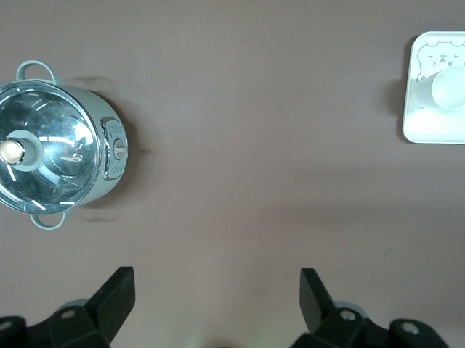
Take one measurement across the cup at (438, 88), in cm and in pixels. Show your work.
Physical size ≈ 6.1 cm
Edges: (438, 72), (438, 106)
Apparent size = 106 - 72 = 34 px
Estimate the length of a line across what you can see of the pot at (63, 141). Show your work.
Physical size ≈ 25.3 cm
Edges: (63, 85), (63, 222)
Apparent size = 222 - 85 = 137 px
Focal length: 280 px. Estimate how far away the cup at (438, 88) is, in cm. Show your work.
Depth = focal length · physical size / apparent size = 280 · 6.1 / 34 = 50.2 cm
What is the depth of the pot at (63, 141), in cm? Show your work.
Depth = focal length · physical size / apparent size = 280 · 25.3 / 137 = 51.7 cm
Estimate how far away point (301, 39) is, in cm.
57.8
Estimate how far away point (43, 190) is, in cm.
55.7
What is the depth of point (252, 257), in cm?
65.6
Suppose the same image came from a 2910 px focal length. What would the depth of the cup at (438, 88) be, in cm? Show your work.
Depth = focal length · physical size / apparent size = 2910 · 6.1 / 34 = 522.1 cm
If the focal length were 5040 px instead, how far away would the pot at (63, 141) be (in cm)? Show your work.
Depth = focal length · physical size / apparent size = 5040 · 25.3 / 137 = 930.7 cm
